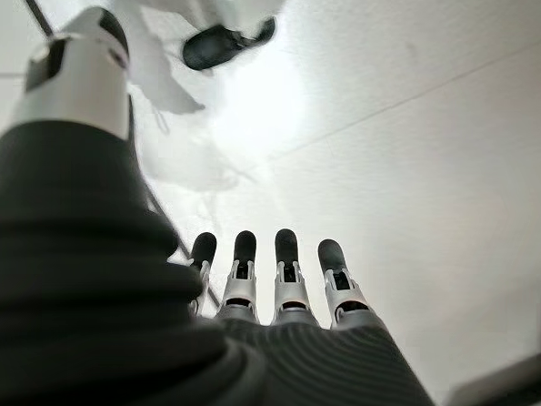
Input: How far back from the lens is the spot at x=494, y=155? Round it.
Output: Approximately 60 cm.
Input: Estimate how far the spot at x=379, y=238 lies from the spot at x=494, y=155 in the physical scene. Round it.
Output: Approximately 27 cm.
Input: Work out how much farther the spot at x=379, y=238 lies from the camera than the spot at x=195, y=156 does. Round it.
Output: Approximately 11 cm.
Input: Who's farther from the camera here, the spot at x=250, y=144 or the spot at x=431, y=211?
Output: The spot at x=431, y=211.
